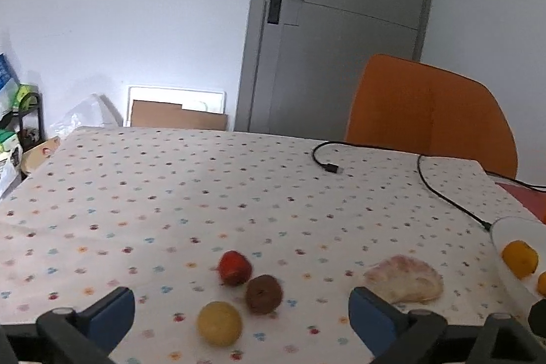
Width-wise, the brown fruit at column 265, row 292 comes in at 24mm.
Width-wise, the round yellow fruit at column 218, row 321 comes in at 28mm.
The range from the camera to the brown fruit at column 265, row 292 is 234mm.
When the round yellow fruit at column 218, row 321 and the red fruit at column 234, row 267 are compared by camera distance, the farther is the red fruit.
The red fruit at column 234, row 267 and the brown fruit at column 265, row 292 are 31mm apart.
